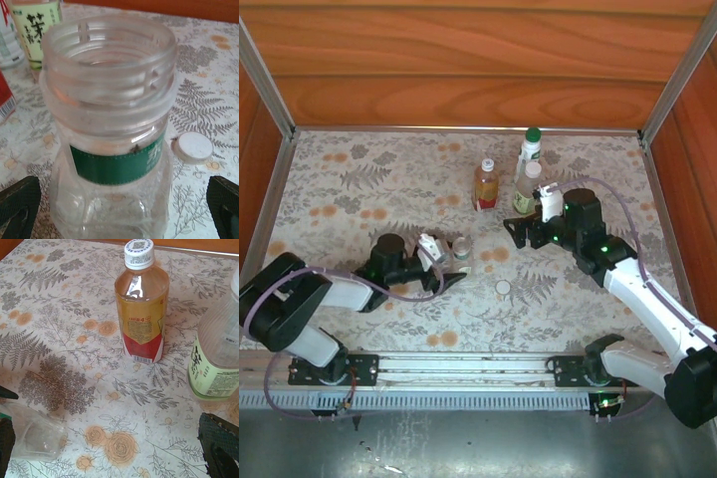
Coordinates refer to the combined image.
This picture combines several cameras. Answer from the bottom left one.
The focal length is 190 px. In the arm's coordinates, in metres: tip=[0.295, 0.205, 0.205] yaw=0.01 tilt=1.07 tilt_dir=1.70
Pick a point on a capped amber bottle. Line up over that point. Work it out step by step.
Capped amber bottle: at (141, 304)
Spot straight below the gripper: (139, 464)
Gap right in the picture ≈ 0.030 m
Gap up in the picture ≈ 0.146 m
Picture right, in the arm's axes = (cos(yaw), sin(yaw)) = (cos(0.01), sin(0.01)) = (1.000, 0.010)
Picture up, in the arm's axes = (-sin(yaw), cos(yaw)) = (-0.010, 1.000)
Move = gap right × picture right + gap up × picture up = 0.030 × (1.000, 0.010) + 0.146 × (-0.010, 1.000) = (0.029, 0.146) m
Goal = tip + move = (0.295, 0.205) + (0.029, 0.146) = (0.324, 0.351) m
Distance to move = √(0.029² + 0.146²) = 0.149 m
Lined up before moving (within 0.02 m)? 0.149 ≥ 0.02, so no
